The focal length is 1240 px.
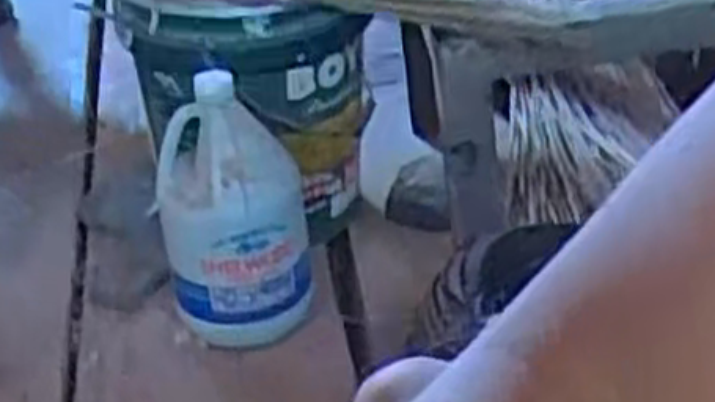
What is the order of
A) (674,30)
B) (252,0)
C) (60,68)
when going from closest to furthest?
(674,30) → (252,0) → (60,68)

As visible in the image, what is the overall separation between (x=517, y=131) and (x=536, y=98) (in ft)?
0.175

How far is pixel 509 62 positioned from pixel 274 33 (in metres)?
0.269

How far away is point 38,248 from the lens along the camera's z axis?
149.8cm

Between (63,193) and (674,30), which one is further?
(63,193)

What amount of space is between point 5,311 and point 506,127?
68.1cm

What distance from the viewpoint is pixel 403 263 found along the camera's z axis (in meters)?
1.519

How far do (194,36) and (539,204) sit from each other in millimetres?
443

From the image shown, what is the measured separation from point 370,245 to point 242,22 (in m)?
0.326

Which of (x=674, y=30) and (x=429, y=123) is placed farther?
(x=429, y=123)

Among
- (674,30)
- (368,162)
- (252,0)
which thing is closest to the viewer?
(674,30)

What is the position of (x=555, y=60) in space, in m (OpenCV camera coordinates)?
(0.190, -0.136, 1.231)

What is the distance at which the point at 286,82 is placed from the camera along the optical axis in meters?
1.377

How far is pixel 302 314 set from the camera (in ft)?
4.471

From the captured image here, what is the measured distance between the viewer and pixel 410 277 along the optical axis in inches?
59.75

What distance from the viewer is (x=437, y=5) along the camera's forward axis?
3.864ft

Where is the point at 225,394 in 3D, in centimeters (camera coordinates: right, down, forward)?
(-13.9, 20.5, 130.0)

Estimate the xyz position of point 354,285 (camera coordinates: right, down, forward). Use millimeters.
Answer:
(-4, 99, 1463)

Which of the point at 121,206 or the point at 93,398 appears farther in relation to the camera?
the point at 121,206

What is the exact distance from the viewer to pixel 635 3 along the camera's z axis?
121.0 cm

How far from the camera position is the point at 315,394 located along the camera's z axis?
1.315 m

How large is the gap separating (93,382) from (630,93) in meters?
0.749

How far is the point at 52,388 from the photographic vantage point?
1.323 metres
